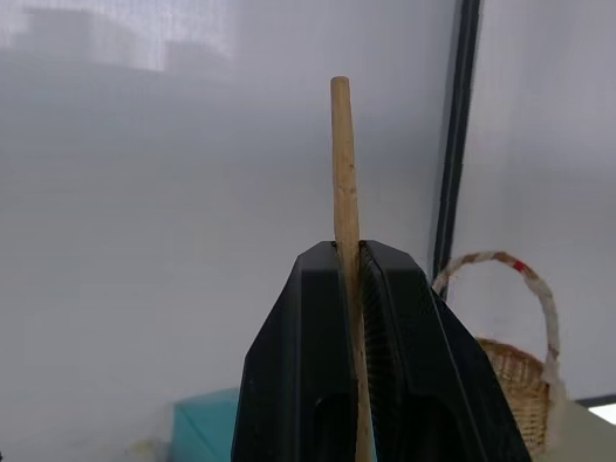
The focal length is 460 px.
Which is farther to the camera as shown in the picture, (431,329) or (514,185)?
(514,185)

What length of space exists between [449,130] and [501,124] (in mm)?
103

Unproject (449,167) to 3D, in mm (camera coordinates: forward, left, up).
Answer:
(718, -219, 99)

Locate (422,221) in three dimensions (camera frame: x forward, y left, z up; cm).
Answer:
(72.4, -17.8, 1.5)

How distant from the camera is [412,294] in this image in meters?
0.074

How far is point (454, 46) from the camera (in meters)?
0.688

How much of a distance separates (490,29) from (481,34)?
1.7cm

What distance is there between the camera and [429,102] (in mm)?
699

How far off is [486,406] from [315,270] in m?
0.033

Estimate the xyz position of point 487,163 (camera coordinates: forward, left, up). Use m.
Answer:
(0.744, -0.290, 0.110)

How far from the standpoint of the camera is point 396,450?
64mm

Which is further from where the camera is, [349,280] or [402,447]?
[349,280]

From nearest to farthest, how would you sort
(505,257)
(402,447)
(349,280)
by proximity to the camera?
(402,447) < (349,280) < (505,257)

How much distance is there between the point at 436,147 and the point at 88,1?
50.3 centimetres

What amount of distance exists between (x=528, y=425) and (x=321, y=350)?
24.18 inches

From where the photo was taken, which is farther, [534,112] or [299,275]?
[534,112]

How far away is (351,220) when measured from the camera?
0.099 m

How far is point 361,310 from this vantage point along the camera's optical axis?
0.090 m

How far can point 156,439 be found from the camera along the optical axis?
528 millimetres

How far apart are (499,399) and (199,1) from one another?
56.8cm

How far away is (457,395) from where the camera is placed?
0.060m

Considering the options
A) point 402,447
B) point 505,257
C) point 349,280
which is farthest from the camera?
point 505,257

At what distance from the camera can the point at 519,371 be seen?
644mm
